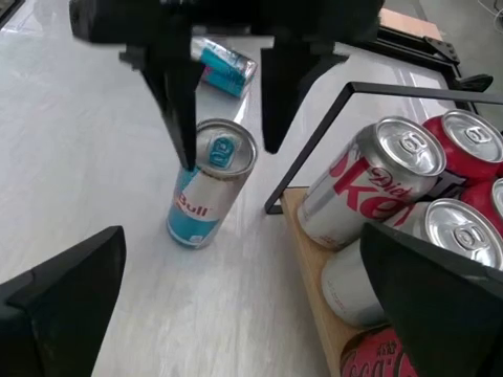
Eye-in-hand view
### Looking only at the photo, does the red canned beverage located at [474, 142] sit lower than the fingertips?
No.

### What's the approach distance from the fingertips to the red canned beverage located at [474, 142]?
Still 0.158 m.

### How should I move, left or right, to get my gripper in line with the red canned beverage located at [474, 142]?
Pretty sure it's right.

